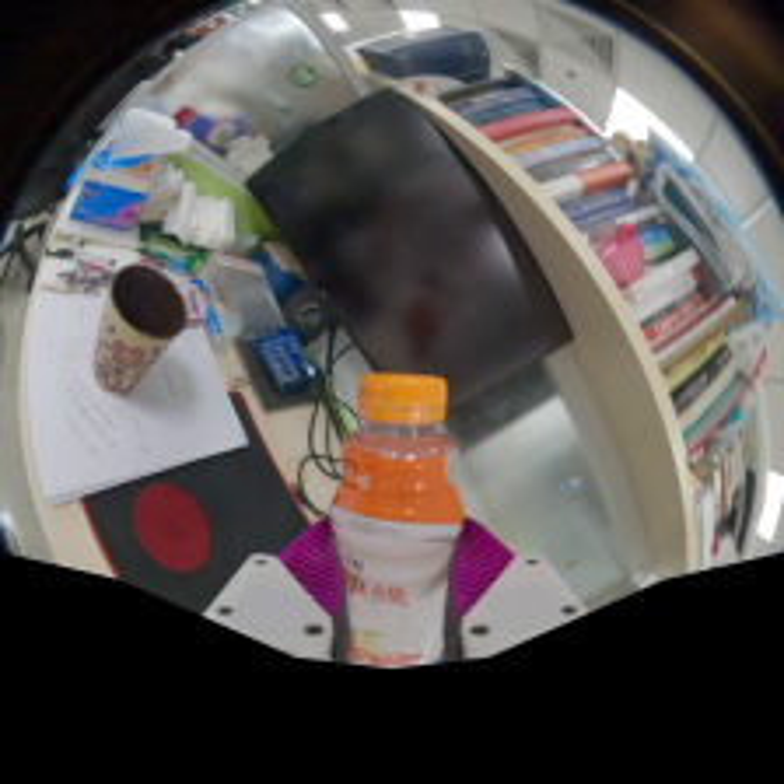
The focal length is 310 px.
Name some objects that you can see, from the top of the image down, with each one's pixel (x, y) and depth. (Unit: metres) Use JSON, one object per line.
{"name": "book", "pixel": [586, 183], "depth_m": 0.318}
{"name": "book", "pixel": [586, 204], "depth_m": 0.347}
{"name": "black monitor", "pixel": [404, 239], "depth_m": 0.433}
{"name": "pink object", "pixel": [621, 253], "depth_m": 0.270}
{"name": "black mouse pad", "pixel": [180, 533], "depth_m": 0.208}

